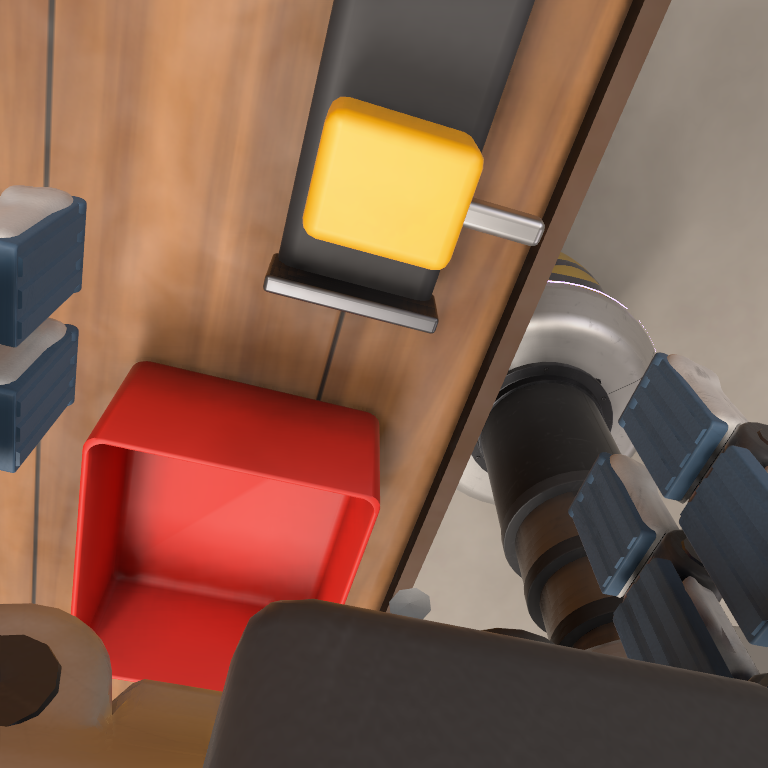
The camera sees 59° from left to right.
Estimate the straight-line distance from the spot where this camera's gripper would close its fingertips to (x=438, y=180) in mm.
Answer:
102

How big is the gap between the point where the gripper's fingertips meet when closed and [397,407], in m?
0.21

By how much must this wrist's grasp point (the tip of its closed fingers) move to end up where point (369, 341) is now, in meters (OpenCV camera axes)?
(-0.002, -0.019, 0.187)

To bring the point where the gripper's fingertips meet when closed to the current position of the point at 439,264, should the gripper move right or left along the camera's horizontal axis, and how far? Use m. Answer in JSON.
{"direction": "right", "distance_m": 0.025}

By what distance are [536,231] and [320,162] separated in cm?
7.9

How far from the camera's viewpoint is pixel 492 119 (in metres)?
0.26

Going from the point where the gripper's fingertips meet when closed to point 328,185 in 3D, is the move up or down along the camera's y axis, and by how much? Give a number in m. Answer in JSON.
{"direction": "up", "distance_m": 0.064}

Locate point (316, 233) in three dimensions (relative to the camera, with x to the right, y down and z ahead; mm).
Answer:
(-23, -52, 234)

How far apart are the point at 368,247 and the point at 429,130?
44mm

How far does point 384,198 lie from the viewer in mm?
227

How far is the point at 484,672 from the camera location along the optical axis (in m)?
0.03

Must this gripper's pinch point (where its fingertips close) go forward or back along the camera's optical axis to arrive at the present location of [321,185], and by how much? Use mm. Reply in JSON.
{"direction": "forward", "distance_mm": 75}

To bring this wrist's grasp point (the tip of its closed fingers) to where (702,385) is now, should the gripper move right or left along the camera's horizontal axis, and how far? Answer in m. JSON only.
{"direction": "right", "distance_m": 0.069}

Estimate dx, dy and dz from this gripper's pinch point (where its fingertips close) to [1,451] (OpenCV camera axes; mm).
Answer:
(-66, 15, -24)

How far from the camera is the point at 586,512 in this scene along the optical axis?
16.1 cm

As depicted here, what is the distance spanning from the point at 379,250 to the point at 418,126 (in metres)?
0.04

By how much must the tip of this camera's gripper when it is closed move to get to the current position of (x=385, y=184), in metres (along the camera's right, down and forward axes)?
(0.006, -0.064, 0.075)

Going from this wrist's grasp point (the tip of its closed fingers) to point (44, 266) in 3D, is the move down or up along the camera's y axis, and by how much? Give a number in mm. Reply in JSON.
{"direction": "up", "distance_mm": 18}

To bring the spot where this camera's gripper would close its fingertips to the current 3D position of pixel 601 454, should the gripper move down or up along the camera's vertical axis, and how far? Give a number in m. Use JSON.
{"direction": "down", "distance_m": 0.019}

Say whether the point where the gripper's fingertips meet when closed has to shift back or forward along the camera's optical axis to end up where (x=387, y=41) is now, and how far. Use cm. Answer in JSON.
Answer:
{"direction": "forward", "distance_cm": 9.4}
